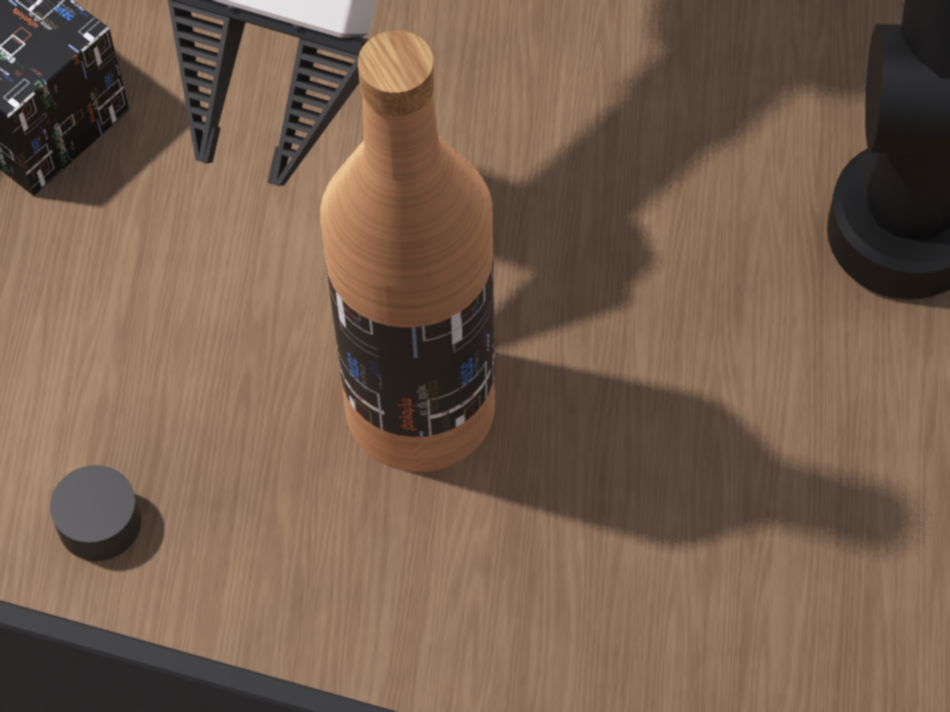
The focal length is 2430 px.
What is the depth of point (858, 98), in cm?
131.8
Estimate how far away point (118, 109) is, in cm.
131.0
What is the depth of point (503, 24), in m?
1.344
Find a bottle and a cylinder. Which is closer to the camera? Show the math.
Bottle: pixel (410, 272), depth ≈ 104.6 cm
Cylinder: pixel (96, 513), depth ≈ 118.1 cm
Depths: 104.6 < 118.1
Closer to the camera: bottle
